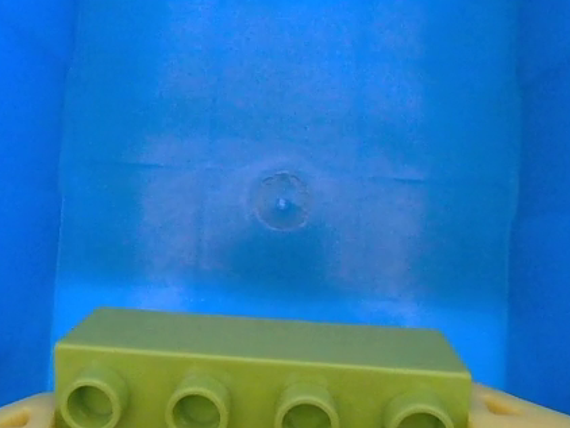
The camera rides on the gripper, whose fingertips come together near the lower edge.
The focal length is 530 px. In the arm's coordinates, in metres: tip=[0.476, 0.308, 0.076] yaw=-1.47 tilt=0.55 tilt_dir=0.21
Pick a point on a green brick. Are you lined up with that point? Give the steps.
Green brick: pixel (227, 427)
Going straight down, the gripper lands at: (252, 417)
Error right in the picture: about -0.003 m
Error up in the picture: about 0.003 m
Picture right, in the arm's axes = (cos(yaw), sin(yaw)) = (cos(-1.47), sin(-1.47)) = (0.101, -0.995)
Picture up, in the arm's axes = (-sin(yaw), cos(yaw)) = (0.995, 0.101)
Move = error right * picture right + error up * picture up = -0.003 * (0.101, -0.995) + 0.003 * (0.995, 0.101) = (0.003, 0.003) m
Goal = tip + move = (0.476, 0.308) + (0.003, 0.003) = (0.479, 0.311) m
Distance to move = sqrt(0.003^2 + 0.003^2) = 0.004 m
Lined up (within 0.02 m)? 0.004 < 0.02, so yes
